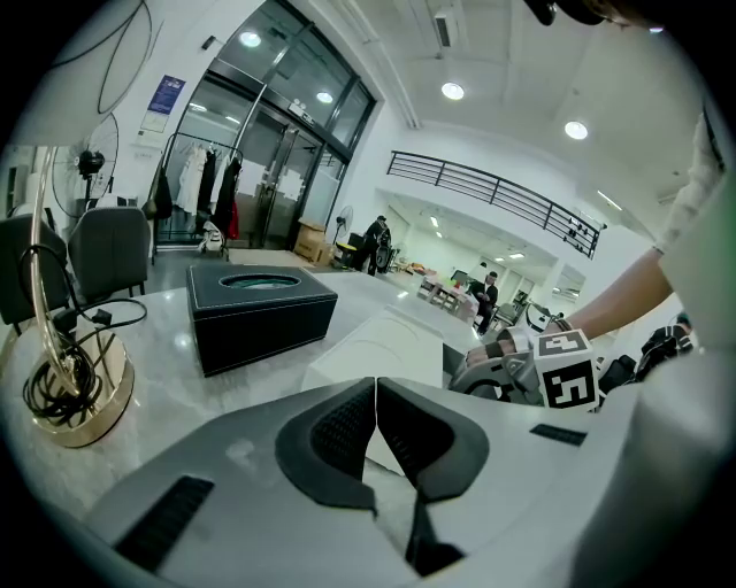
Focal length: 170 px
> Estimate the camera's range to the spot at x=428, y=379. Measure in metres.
0.2
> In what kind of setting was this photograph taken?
It was taken in a large, bright indoor space with white walls, glass doors and an upper level with a black railing.
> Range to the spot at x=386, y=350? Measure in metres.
0.2
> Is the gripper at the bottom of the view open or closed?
Closed, or nearly closed
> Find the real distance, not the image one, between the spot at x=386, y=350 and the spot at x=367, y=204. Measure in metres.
5.2
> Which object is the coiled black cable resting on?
The round gold base of the stand
